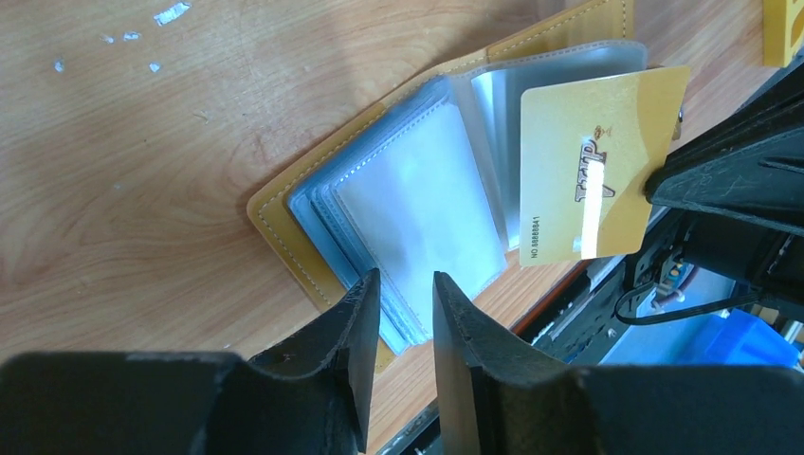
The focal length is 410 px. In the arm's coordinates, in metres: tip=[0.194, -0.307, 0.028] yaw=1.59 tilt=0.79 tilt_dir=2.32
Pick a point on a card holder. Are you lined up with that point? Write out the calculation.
Card holder: at (598, 21)
Where the gripper would land if lowered straight down: (393, 271)
Error right in the image ≈ 0.082 m
Error up in the image ≈ 0.088 m
Image right, in the arm's axes = (cos(yaw), sin(yaw)) = (cos(1.59), sin(1.59)) = (-0.019, 1.000)
Image up, in the arm's axes = (-sin(yaw), cos(yaw)) = (-1.000, -0.019)
Move = error right × image right + error up × image up = 0.082 × (-0.019, 1.000) + 0.088 × (-1.000, -0.019) = (-0.090, 0.080) m
Goal = tip + move = (0.194, -0.307) + (-0.090, 0.080) = (0.104, -0.227) m
Distance to move = √((-0.090)² + 0.080²) = 0.120 m
Lined up (within 0.02 m)? 0.120 ≥ 0.02, so no
